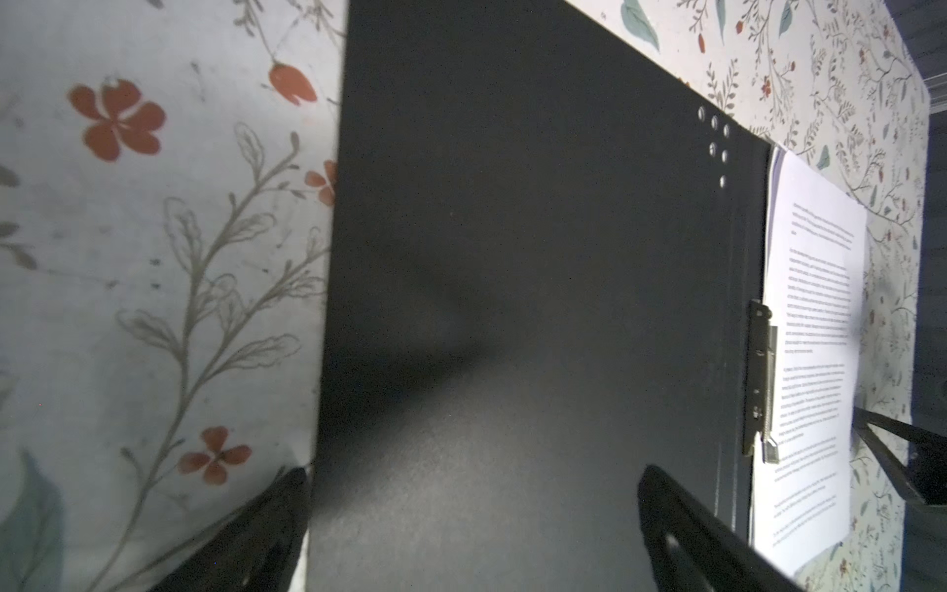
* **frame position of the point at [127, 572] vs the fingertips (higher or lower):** lower
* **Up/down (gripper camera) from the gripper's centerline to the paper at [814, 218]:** up
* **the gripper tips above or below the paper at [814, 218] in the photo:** below
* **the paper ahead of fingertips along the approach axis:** 21 cm
